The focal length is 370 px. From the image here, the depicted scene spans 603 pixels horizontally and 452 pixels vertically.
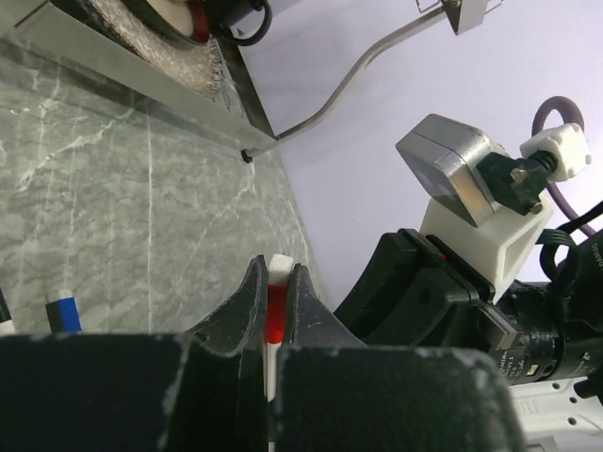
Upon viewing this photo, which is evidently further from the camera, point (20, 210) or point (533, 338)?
point (20, 210)

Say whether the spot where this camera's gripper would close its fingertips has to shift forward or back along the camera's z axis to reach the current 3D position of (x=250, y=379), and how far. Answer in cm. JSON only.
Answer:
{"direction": "back", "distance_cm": 9.0}

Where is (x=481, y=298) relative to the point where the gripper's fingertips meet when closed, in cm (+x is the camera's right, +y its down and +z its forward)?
(8.2, 1.2, 0.5)

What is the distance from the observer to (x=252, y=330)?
0.266 feet

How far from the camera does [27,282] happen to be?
226mm

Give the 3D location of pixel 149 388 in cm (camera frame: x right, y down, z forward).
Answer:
(-1.3, 1.4, 3.1)

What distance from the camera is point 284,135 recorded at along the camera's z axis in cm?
55.7

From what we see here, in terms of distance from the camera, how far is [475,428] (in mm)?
29

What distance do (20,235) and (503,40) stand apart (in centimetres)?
77.5

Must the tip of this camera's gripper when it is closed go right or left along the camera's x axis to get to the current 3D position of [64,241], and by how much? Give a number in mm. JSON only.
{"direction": "left", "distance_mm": 160}

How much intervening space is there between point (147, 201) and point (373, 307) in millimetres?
255

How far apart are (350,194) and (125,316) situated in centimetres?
55.1

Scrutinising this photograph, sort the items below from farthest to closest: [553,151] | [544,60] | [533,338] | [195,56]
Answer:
[544,60] > [195,56] > [533,338] > [553,151]

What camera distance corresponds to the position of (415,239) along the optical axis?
0.18 m

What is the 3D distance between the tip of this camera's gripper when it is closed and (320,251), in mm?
639

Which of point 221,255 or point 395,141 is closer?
point 221,255

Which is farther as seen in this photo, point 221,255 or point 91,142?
point 221,255

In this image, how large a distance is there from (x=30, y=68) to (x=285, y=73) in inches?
22.86

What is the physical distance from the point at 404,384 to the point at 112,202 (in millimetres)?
327

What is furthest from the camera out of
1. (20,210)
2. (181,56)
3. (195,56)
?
(195,56)

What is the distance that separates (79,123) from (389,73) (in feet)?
1.95

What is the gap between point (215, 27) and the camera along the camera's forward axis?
52.5 centimetres

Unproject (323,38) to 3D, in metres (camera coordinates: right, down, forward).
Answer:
(0.049, -0.396, 0.762)

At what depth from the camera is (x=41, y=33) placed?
23.2 cm

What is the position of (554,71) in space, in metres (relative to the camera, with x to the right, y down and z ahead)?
(0.445, -0.276, 0.639)

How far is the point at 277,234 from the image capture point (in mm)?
608

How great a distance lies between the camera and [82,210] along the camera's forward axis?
280 millimetres
